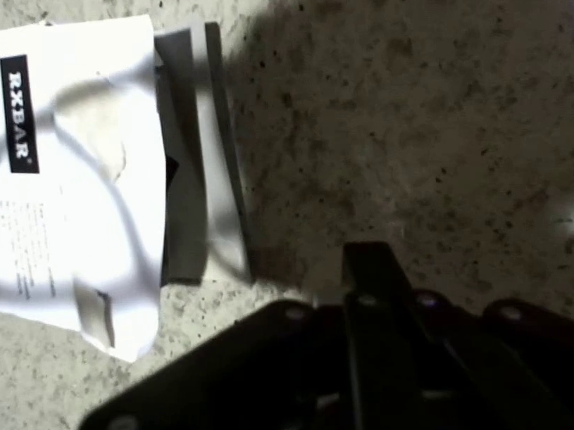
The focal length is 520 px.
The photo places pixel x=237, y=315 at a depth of 24.6 centimeters.
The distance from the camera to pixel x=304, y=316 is 11.9 centimeters.
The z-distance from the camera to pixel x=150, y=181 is 17.6 centimeters.
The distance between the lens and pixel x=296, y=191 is 21.8 centimeters.
